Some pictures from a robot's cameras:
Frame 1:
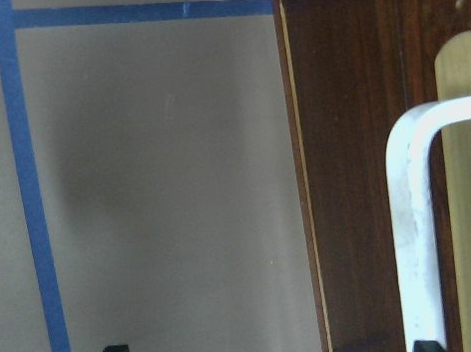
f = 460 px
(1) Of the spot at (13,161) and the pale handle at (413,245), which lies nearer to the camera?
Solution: The pale handle at (413,245).
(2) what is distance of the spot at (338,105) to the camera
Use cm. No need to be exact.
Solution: 25 cm.
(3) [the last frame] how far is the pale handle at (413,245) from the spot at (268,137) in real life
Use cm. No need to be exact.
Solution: 16 cm.
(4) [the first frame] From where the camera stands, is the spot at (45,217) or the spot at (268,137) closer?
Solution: The spot at (45,217).
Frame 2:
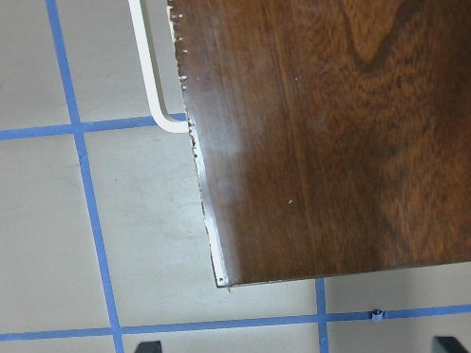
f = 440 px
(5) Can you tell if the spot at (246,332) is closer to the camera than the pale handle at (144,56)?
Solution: No.
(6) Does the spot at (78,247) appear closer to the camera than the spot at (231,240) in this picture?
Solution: No.
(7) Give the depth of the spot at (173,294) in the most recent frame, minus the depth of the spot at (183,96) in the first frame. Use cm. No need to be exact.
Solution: 22 cm.
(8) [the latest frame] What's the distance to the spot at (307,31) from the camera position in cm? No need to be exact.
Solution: 23 cm.
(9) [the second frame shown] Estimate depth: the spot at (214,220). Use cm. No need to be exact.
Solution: 25 cm.
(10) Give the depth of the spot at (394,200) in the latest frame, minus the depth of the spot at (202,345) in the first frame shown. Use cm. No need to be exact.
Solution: -5 cm.
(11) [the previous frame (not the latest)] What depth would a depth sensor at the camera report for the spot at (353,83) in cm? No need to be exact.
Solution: 23 cm.
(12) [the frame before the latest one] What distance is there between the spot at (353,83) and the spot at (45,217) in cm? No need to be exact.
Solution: 18 cm.
